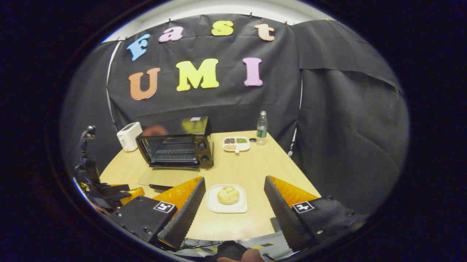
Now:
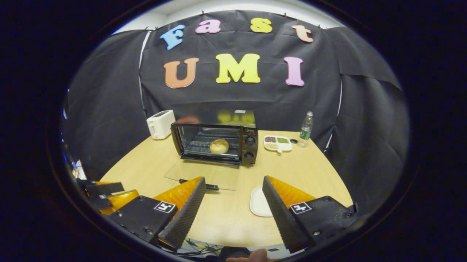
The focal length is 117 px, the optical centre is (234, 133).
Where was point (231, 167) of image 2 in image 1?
[191, 170]
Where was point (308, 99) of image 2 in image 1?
[268, 98]
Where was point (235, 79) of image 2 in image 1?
[195, 86]
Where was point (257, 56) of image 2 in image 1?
[216, 61]
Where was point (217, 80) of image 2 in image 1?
[178, 88]
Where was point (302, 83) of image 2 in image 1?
[260, 82]
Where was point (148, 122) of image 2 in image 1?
[118, 136]
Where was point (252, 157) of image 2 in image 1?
[208, 159]
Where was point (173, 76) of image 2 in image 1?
[137, 88]
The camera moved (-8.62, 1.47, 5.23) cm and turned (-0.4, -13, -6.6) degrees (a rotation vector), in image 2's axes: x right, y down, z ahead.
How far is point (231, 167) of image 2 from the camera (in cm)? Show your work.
In image 1: (191, 170)
Lens distortion: too large to triangulate
Depth by eye: about 47.8 cm
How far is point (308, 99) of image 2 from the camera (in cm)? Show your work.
In image 1: (268, 98)
Lens distortion: too large to triangulate
Depth by eye: about 81.2 cm
